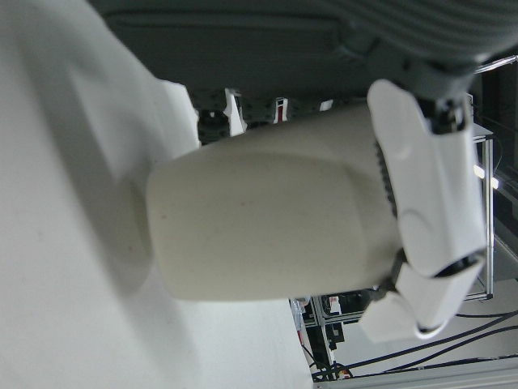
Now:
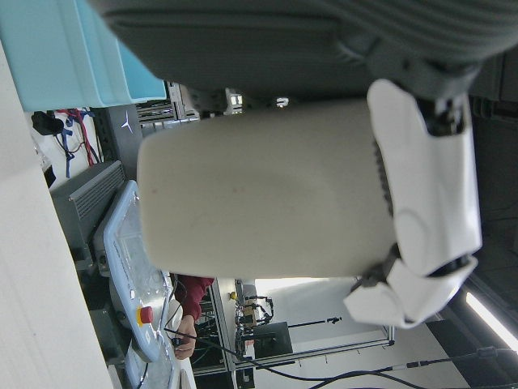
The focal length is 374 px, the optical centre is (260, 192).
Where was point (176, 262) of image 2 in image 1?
moved
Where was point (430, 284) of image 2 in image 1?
on the gripper
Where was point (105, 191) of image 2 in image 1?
hidden
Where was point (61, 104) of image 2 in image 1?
hidden
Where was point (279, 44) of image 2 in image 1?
on the gripper
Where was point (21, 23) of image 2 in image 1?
out of view
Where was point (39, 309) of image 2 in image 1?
hidden
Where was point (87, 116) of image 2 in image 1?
hidden
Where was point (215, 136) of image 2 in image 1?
moved
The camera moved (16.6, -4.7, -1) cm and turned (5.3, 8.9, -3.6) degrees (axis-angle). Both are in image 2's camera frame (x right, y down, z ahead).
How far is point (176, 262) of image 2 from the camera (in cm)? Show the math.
Match in image 1: it moved, so can't triangulate
Depth ≈ 11.8 cm
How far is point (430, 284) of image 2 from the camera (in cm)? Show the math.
Match in image 1: it moves with the camera, so can't triangulate
Depth ≈ 8.6 cm
